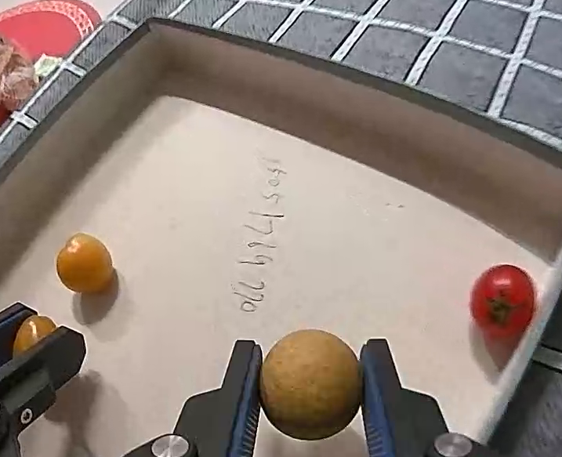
Q: Do you think the tan round fruit seen at (311, 394) or the grey checked cloth seen at (477, 30) is closer to the camera?
Options: the tan round fruit | the grey checked cloth
A: the tan round fruit
Q: How far does the camera sit from point (9, 443)?
Options: 5.3 cm | 10.4 cm
A: 10.4 cm
Q: Length of the straight line joining the grey checked cloth seen at (477, 30) and the tan round fruit seen at (311, 394)?
Options: 7.0 cm | 19.5 cm | 11.7 cm
A: 19.5 cm
Q: Between point (512, 435) and point (544, 253), what's the distance?
Options: 3.5 cm | 6.3 cm | 20.8 cm | 11.4 cm
A: 6.3 cm
Q: How much extra distance from the camera does point (82, 203) have compared with point (404, 398)?
Options: 12.0 cm | 7.9 cm
A: 12.0 cm
Q: Which is the far one, point (512, 435) or point (444, 129)?
Options: point (444, 129) | point (512, 435)
A: point (444, 129)
